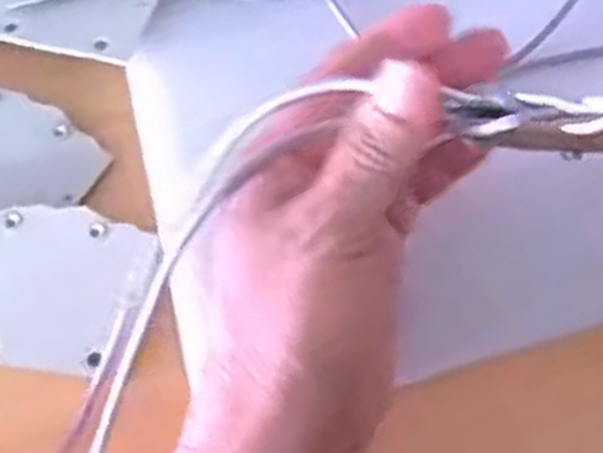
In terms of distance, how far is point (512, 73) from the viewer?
0.370 metres

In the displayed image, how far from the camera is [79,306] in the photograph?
1.171 feet

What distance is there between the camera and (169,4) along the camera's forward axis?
0.390 meters

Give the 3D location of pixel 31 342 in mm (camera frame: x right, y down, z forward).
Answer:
(-90, 39, 356)

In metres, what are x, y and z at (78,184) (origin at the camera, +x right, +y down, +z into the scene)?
(-0.080, -0.016, 0.377)

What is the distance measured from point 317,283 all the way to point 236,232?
2.9 centimetres

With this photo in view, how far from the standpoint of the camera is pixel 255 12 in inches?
15.23

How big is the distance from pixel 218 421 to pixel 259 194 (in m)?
0.062

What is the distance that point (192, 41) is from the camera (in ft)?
1.261

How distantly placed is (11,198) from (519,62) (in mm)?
193

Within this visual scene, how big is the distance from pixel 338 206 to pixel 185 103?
5.02 inches

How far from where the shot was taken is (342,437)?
282 mm

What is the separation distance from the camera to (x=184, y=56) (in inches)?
15.07

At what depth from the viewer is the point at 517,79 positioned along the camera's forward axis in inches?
14.51

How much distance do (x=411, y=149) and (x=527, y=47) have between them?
127 millimetres

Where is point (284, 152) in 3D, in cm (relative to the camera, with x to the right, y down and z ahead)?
(-0.5, -2.1, 28.6)

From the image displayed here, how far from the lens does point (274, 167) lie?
28.5 cm
